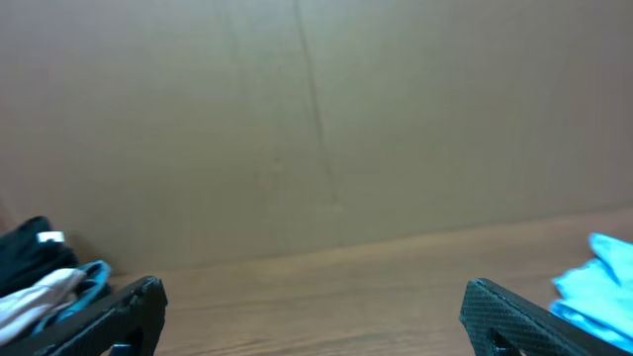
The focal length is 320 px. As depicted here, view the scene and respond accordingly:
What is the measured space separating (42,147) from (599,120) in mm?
1147

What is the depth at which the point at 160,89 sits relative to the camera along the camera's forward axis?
66.4 cm

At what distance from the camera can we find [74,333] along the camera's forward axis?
61 millimetres

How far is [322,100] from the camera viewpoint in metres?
0.610

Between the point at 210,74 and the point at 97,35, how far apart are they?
26.1 centimetres

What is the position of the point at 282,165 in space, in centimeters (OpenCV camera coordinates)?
(-6.3, -2.2, 65.6)

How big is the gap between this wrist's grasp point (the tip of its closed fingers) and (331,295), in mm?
446

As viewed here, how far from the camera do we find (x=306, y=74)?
1.983 feet

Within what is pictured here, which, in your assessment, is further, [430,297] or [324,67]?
[324,67]

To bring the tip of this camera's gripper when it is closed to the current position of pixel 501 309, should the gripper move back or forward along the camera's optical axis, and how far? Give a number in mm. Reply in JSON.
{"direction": "back", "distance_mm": 18}

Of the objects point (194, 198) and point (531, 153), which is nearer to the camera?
point (531, 153)

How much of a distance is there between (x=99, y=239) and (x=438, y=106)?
2.745 ft

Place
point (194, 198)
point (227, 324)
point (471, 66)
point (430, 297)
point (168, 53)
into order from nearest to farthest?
point (430, 297), point (227, 324), point (471, 66), point (168, 53), point (194, 198)

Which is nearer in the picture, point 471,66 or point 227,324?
point 227,324

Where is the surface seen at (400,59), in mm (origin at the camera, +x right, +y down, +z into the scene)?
(154, -207, 568)

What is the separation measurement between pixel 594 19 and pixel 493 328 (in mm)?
645

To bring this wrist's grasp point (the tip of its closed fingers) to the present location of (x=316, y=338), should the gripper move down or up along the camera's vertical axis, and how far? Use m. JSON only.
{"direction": "down", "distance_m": 0.181}

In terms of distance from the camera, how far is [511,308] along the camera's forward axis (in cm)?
7.3

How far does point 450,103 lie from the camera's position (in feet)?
1.867

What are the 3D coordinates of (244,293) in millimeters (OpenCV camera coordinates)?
(-126, 213, 585)

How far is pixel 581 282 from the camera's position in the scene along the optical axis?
38.4 centimetres

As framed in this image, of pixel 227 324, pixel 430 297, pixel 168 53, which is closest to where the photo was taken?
pixel 430 297

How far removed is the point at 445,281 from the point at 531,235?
0.187 m

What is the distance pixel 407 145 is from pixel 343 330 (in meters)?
0.344

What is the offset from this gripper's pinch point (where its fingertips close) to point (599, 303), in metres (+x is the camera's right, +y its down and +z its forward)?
(0.291, 0.094, 0.229)

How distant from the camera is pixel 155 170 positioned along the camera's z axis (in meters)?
0.713

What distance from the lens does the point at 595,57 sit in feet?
1.680
